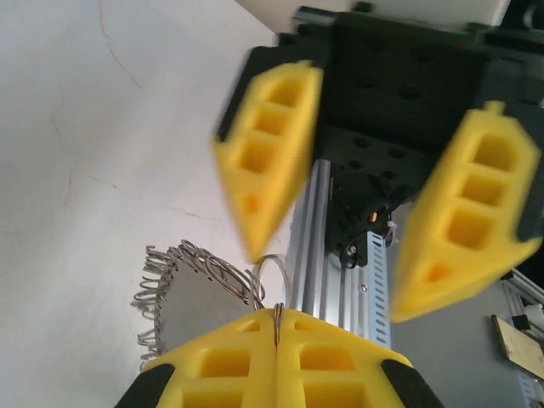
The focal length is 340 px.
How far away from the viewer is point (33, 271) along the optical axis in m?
0.23

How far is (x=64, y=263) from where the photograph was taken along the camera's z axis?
24.7cm

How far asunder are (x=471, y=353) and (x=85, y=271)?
557 millimetres

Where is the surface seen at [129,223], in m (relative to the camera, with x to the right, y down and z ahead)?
(-0.124, 0.018, 0.290)

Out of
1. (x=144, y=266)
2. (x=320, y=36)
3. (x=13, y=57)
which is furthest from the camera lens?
(x=13, y=57)

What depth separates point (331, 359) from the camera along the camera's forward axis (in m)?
0.07

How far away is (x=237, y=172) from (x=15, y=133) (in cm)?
26.0

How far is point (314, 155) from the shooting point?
0.16m

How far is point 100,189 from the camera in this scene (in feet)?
0.95

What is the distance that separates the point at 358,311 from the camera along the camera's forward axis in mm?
410

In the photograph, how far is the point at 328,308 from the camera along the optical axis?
0.39 metres

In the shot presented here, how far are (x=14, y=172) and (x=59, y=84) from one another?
103mm

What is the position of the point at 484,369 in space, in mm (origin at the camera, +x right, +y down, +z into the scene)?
(333, 261, 520)

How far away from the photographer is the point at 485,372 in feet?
1.70

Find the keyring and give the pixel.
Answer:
[207,261]

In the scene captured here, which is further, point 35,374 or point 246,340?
point 35,374

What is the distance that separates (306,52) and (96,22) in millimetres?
360

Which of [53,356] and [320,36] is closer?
[320,36]
